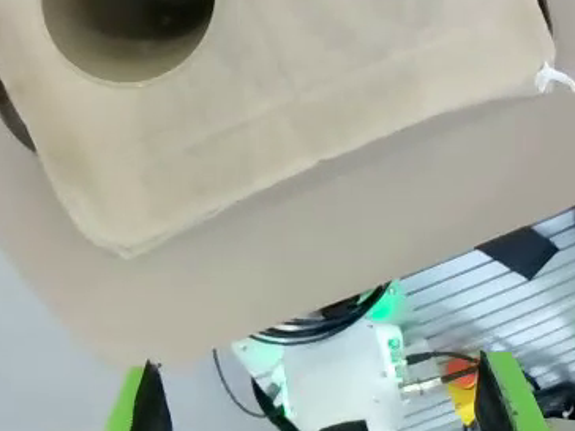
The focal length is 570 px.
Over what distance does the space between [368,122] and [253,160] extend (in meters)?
0.093

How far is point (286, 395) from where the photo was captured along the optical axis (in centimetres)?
70.4

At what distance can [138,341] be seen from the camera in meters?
0.560

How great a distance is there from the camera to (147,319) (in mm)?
546

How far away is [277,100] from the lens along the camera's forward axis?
16.69 inches

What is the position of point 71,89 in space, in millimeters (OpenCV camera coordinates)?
(-168, -96, 415)

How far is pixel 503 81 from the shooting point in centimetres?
40.5

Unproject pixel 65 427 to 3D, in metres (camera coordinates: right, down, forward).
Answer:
(-0.802, 0.738, 1.842)

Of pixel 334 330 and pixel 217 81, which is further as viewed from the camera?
pixel 334 330

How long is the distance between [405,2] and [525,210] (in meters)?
0.232

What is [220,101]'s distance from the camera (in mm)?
425

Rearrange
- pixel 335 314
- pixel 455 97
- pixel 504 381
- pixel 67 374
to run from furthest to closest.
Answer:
pixel 67 374, pixel 335 314, pixel 455 97, pixel 504 381

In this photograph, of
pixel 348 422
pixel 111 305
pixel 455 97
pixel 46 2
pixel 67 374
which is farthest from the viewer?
pixel 67 374

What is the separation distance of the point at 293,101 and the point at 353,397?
0.360 meters

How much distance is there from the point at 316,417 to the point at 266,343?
126mm

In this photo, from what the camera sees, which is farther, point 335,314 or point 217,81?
point 335,314

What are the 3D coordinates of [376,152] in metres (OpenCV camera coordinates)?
(0.073, -0.052, 0.464)

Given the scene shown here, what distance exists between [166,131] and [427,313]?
0.457 metres

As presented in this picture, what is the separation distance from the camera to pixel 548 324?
0.773m

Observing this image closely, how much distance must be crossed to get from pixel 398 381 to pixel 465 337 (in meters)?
0.147

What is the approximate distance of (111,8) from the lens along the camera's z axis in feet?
1.095

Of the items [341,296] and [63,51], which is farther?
[341,296]

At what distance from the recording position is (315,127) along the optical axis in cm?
42.9
